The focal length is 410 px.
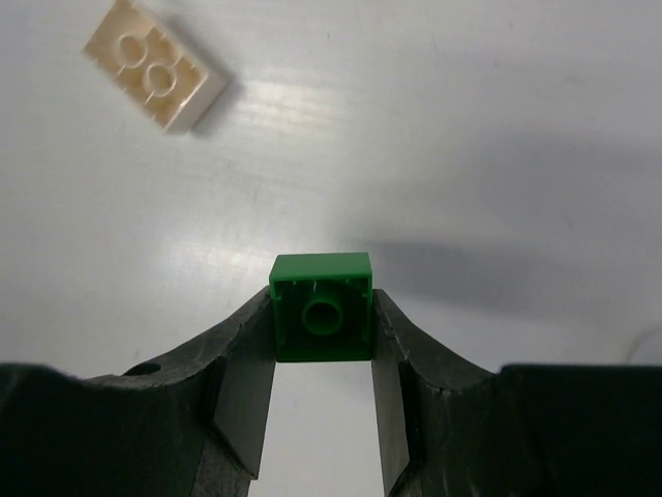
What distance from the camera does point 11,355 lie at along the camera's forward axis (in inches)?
9.24

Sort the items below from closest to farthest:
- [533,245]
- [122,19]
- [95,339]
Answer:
[122,19], [533,245], [95,339]

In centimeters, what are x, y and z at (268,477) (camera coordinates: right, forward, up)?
(-4.2, 23.7, -13.6)

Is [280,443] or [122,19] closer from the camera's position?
[122,19]

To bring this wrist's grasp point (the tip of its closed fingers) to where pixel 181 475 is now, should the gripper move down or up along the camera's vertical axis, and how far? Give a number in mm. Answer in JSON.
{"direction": "down", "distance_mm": 18}

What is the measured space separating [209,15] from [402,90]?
0.092 m

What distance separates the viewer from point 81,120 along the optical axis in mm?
196

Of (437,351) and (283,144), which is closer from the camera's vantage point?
(437,351)

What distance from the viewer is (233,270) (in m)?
0.207

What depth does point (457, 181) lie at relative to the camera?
18.5 centimetres

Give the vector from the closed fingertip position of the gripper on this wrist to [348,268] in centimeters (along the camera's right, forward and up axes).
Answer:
(0.8, -1.6, 1.1)

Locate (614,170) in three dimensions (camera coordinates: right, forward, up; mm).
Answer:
(121, 177, 33)

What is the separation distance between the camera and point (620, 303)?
0.625 feet

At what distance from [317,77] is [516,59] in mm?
85

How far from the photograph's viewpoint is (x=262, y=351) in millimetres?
112

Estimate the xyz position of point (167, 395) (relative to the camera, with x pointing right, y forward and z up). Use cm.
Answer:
(-2.3, 5.4, -2.0)

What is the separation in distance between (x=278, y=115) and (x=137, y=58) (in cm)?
6.2

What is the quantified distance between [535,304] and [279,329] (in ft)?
0.423

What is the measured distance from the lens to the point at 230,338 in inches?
3.74

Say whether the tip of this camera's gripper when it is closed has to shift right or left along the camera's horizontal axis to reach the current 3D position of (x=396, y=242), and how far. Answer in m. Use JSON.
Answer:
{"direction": "right", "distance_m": 0.033}

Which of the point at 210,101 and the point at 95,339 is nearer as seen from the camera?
the point at 210,101

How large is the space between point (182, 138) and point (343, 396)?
0.508 ft

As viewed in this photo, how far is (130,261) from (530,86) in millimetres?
209

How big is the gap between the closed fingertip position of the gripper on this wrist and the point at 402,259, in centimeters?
6.0

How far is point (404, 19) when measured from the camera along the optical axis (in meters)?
0.171

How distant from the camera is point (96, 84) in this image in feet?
0.626

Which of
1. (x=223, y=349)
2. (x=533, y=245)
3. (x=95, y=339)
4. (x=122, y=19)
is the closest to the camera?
(x=223, y=349)
